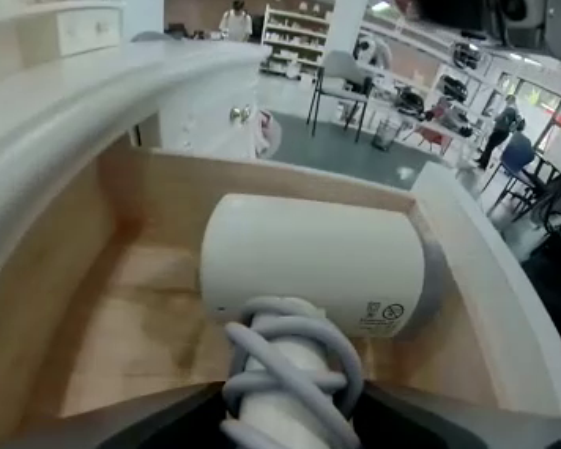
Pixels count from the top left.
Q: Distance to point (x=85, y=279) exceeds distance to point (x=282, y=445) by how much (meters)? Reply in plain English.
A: by 0.110 metres
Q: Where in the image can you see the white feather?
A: I can't see the white feather here.
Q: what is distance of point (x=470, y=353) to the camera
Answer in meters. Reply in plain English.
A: It's about 0.093 metres away.
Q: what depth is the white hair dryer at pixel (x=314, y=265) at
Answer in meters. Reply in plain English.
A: I'd estimate 0.102 metres.
